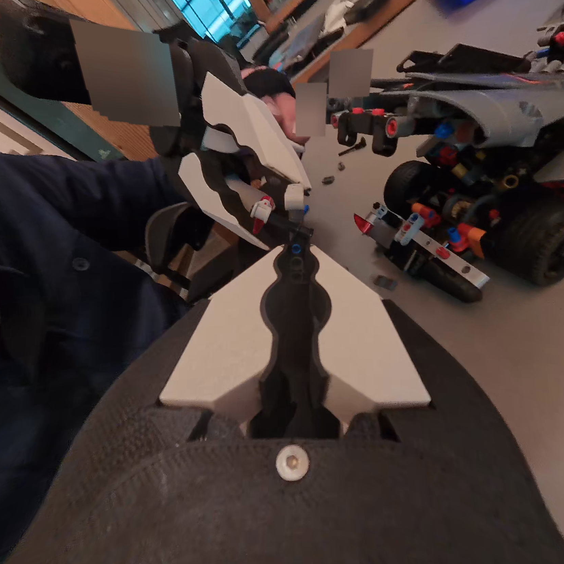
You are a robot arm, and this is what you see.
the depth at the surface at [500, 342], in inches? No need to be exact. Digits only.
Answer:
6
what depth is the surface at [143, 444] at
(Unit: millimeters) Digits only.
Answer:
58
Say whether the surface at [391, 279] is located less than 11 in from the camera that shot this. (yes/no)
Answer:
Yes
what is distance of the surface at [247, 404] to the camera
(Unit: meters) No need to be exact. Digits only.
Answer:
0.07
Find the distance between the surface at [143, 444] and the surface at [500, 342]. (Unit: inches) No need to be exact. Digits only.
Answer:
7
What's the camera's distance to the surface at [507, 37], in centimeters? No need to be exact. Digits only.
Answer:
28
